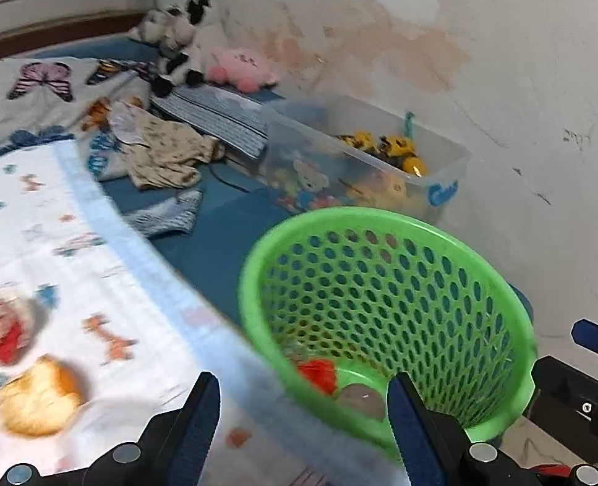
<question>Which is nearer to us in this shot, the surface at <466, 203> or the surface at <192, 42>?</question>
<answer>surface at <466, 203></answer>
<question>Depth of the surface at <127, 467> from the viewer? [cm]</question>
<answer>6.4</answer>
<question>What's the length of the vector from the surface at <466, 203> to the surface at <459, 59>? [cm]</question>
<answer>36.9</answer>
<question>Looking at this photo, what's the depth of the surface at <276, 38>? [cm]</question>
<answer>111.8</answer>
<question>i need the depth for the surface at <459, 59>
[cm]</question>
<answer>79.0</answer>
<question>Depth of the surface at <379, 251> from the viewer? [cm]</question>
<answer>43.3</answer>
